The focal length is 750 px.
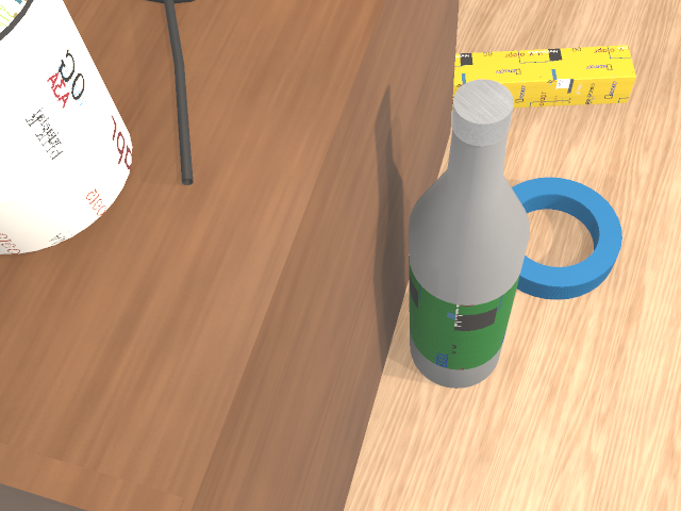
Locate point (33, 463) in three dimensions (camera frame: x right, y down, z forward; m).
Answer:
(-0.104, 0.070, 0.252)

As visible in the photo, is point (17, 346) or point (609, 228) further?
point (609, 228)

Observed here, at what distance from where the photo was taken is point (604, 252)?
2.096 ft

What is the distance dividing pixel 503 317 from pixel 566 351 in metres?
0.13

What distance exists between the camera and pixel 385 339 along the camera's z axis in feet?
1.97

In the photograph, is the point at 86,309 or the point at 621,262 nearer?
the point at 86,309

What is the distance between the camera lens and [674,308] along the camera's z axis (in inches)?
24.94

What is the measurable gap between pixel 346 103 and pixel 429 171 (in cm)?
33.6

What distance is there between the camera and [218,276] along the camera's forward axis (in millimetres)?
284

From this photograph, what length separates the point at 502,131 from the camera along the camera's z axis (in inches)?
14.85

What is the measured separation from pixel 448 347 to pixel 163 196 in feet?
0.98

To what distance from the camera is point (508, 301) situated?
1.660 feet

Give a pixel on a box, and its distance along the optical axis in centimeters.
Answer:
(553, 75), 72.9 centimeters

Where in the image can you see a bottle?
[466,246]

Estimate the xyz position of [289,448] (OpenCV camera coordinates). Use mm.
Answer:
(-24, 92, 356)

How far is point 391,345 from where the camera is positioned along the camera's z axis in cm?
63.8

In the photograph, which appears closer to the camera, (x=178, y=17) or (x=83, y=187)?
(x=83, y=187)

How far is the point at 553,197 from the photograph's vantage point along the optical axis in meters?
0.68

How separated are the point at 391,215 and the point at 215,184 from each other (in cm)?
21.3
